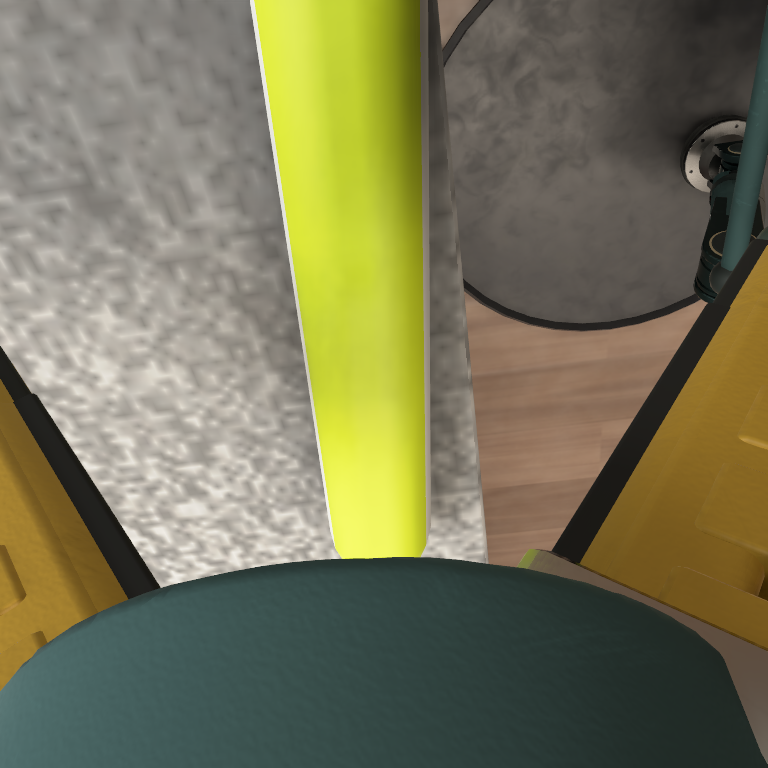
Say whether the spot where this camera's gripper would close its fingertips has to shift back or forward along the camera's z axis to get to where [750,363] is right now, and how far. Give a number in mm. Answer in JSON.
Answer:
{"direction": "back", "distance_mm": 39}

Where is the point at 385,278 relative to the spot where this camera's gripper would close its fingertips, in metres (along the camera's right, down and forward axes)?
(0.002, -0.015, 0.016)

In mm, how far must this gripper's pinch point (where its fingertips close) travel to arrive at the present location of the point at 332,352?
29

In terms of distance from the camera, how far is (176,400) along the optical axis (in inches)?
7.28

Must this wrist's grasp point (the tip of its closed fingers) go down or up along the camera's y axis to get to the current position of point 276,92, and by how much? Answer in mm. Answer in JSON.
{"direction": "up", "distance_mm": 42}

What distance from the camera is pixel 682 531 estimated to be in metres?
0.065

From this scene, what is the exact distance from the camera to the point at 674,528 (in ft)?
0.213

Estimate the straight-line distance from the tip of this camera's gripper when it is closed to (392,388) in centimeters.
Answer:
3.4

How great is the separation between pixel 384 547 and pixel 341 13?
12.6 cm

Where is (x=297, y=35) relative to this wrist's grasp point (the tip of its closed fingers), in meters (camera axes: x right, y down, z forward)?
(-0.011, -0.047, -0.012)

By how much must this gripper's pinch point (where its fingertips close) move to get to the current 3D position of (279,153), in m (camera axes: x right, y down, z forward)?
(-0.016, -0.035, 0.004)

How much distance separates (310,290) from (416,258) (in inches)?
0.83

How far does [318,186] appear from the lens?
12.2cm

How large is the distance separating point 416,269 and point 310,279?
0.066ft

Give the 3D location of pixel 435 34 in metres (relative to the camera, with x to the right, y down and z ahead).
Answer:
(0.009, -0.063, 0.129)

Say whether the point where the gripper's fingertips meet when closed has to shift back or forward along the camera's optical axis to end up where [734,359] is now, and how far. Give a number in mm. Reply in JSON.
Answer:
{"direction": "back", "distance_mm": 38}

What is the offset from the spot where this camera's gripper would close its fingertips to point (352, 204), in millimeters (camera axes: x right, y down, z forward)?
(-4, -26, 5)

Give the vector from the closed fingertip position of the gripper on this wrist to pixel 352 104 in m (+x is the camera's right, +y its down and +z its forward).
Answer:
(-0.003, -0.039, -0.006)

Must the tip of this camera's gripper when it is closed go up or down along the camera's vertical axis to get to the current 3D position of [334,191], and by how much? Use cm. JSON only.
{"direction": "up", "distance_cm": 2.8}

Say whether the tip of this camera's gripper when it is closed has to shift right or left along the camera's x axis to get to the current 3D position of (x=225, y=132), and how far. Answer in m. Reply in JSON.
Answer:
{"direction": "left", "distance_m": 0.029}
